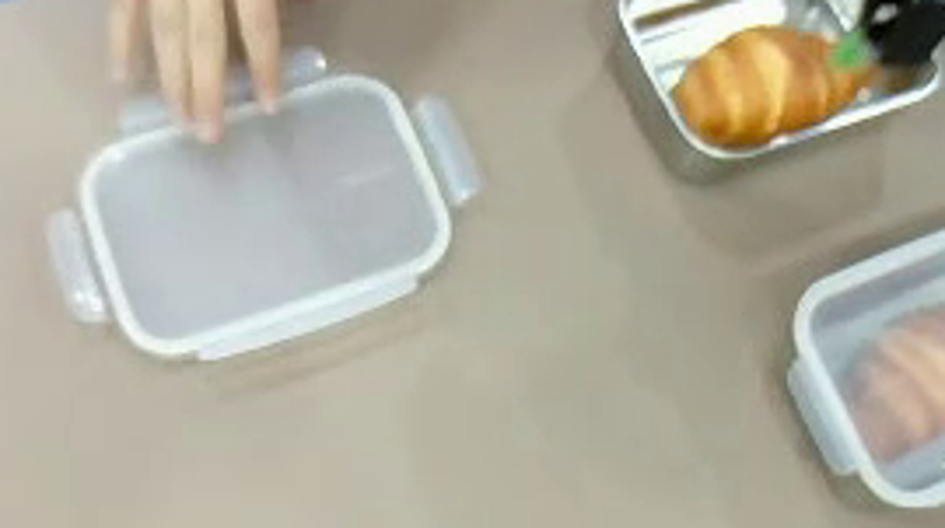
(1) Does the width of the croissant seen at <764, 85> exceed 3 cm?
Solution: Yes
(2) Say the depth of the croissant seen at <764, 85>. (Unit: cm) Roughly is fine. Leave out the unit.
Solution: 71
